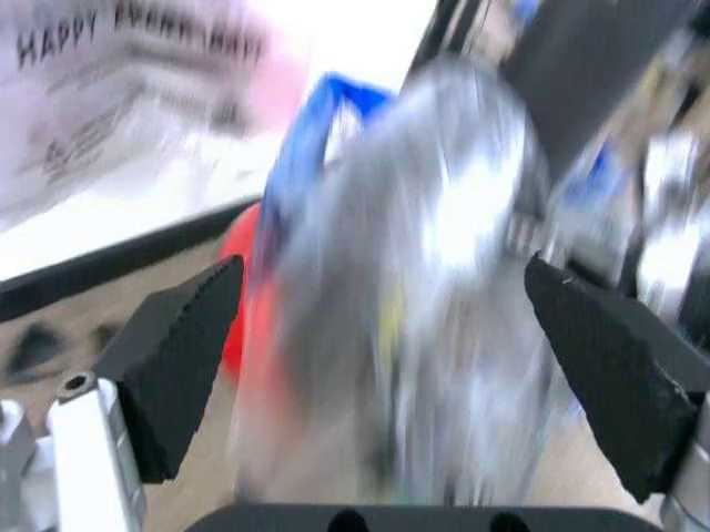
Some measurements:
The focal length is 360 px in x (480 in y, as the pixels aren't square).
please estimate depth for the point at <87, 308>
Report lengths in cm.

48.2 cm.

What's the distance between the point at <87, 167> and the point at <561, 37> (cm)?

72.7 cm.

Give me the range from the camera to the point at <20, 48>. Report lengths in cm.

23.7 cm.

